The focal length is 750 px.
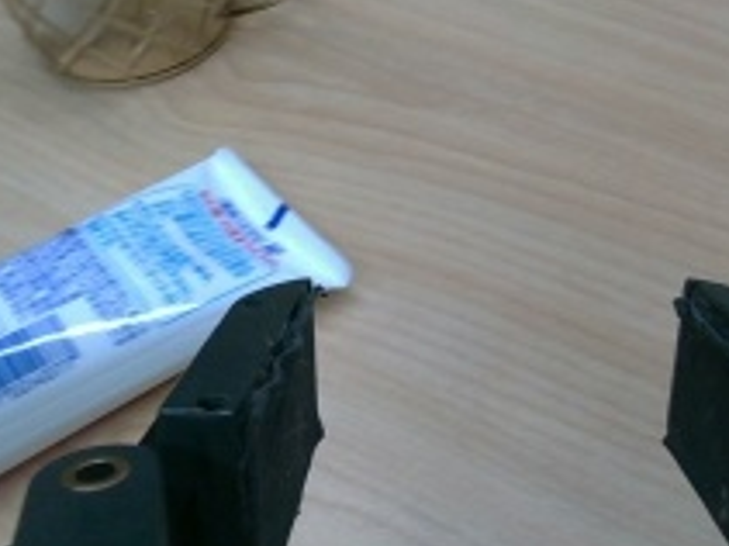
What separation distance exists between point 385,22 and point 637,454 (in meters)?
0.175

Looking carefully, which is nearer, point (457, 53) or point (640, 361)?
point (640, 361)

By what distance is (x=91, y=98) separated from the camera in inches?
9.98

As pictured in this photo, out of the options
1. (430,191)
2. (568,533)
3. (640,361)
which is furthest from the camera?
(430,191)

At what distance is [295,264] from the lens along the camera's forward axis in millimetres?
193

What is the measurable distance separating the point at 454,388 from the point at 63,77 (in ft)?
0.574

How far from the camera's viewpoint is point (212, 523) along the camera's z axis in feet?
0.241

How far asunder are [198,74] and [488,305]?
5.20 inches

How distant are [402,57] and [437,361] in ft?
0.392

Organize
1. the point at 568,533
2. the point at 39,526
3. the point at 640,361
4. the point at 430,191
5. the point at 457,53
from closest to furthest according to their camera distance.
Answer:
the point at 39,526
the point at 568,533
the point at 640,361
the point at 430,191
the point at 457,53

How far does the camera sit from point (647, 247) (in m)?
0.196

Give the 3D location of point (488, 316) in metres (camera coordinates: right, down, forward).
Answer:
(0.032, 0.011, 0.188)

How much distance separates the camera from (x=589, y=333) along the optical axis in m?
0.182

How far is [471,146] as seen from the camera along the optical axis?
0.738 feet

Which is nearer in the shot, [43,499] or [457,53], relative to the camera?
[43,499]

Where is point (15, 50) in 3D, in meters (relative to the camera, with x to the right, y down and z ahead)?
(-0.121, -0.078, 0.274)

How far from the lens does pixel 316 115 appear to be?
239 mm

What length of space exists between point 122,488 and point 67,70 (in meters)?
0.221

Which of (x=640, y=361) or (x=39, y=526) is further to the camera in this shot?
(x=640, y=361)

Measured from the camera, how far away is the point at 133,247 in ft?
0.599

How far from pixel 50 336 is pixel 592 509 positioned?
12.0 cm

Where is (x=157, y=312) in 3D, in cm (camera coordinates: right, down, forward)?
(-4.5, 0.9, 17.1)

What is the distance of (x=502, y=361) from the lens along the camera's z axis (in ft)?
0.589
